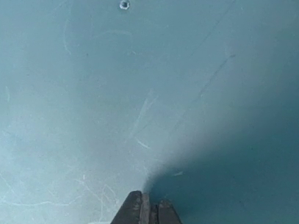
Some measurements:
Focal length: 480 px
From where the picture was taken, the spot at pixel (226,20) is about 142 mm away.
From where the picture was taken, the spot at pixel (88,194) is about 163 mm away.
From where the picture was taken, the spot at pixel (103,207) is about 163 mm away.
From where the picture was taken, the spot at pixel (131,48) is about 150 mm away.
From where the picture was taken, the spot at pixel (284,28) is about 138 mm away.
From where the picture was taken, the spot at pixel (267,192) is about 146 mm away.
